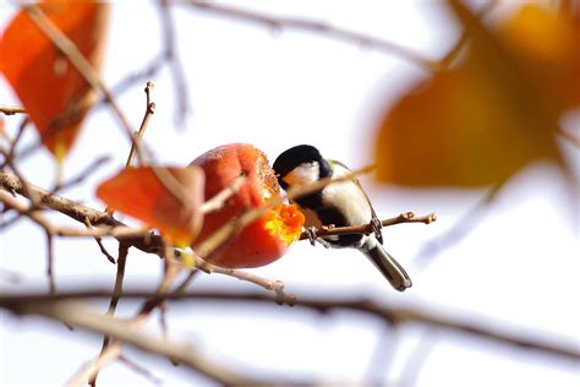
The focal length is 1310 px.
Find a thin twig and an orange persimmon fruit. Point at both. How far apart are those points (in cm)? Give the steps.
Thin twig: at (370, 227), depth ~ 89.4 cm
Orange persimmon fruit: at (244, 200), depth ~ 84.5 cm
Gap in the image plane ~ 8.6 cm
Depth gap = 89.4 - 84.5 = 4.9 cm
Total distance = sqrt(gap in the image plane**2 + depth gap**2) = sqrt(8.6**2 + 4.9**2) = 9.9 cm
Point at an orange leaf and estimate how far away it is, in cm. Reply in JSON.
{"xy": [159, 199], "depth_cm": 73.9}
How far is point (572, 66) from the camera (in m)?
0.56
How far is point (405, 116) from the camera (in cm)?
57.4
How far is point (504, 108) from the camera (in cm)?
56.3
